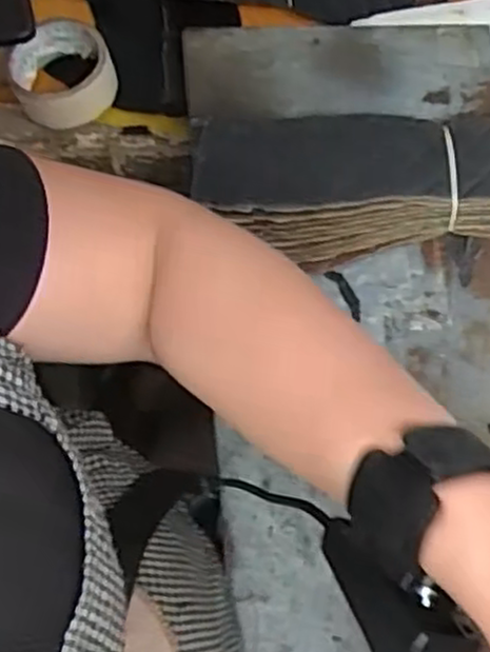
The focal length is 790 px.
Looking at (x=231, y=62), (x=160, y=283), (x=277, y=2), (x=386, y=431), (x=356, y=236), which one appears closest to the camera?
(x=386, y=431)

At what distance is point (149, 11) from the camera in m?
0.717

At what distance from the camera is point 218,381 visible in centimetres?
33.8

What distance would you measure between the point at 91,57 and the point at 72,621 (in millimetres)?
568

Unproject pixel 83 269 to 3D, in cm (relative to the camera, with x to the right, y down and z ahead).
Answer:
(-6.5, -2.3, 32.7)

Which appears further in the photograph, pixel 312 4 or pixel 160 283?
pixel 312 4

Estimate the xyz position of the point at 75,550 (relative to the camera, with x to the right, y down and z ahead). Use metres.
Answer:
(-0.056, 0.075, 0.269)

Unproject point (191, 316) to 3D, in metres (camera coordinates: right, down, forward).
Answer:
(-0.023, -0.004, 0.347)

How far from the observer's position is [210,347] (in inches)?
13.44

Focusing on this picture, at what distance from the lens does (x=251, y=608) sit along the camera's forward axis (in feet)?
1.608

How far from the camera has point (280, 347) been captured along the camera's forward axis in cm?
32.3

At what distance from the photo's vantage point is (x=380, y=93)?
24.35 inches

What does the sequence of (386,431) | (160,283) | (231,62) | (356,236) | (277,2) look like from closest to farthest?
(386,431), (160,283), (356,236), (231,62), (277,2)

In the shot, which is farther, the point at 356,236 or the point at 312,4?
the point at 312,4

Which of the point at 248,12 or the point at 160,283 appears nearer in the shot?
the point at 160,283

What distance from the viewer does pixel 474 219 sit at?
0.548 metres

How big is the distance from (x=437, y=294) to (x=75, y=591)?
14.37 inches

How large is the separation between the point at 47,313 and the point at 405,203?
28.3 cm

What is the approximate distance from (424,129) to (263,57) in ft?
0.495

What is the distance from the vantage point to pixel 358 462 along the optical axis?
28.0cm

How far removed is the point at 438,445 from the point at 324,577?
0.839 feet

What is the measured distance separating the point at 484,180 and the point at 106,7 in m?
0.393

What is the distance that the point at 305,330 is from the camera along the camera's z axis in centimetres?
32.0
